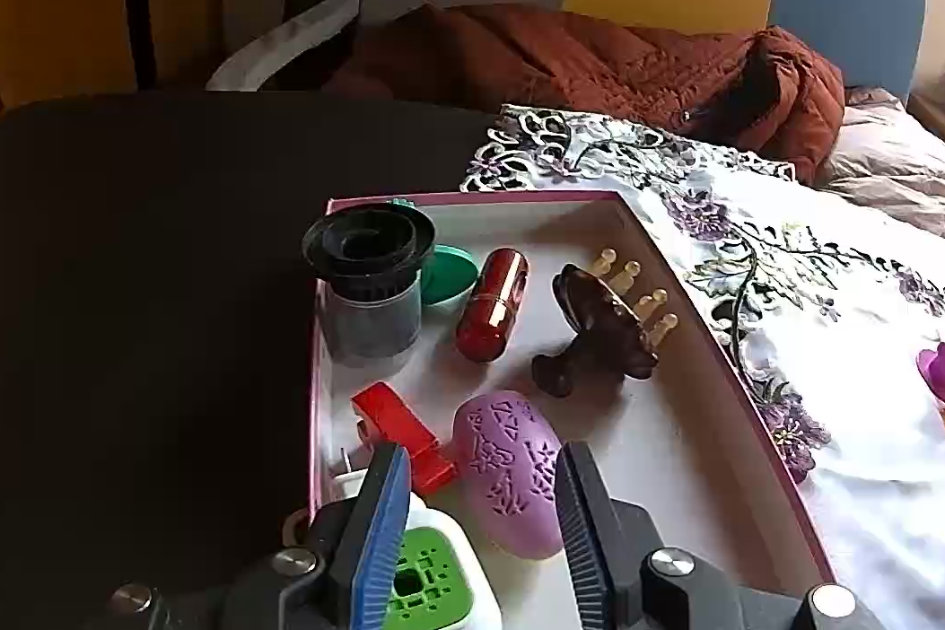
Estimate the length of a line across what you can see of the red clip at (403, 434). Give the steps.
Physical size ≈ 4.8 cm
Endpoints: (368, 386), (441, 485)
Size in pixels = sqrt((441 - 368)^2 + (485 - 386)^2) = 123 px
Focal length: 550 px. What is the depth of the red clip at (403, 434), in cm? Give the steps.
Distance = focal length * physical size / size in pixels = 550 * 4.8 / 123 = 21.5 cm
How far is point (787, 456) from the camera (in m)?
0.244
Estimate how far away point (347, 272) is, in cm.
22.4
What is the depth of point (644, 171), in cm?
44.6
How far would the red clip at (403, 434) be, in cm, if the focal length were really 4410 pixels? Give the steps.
Distance = focal length * physical size / size in pixels = 4410 * 4.8 / 123 = 172.1 cm
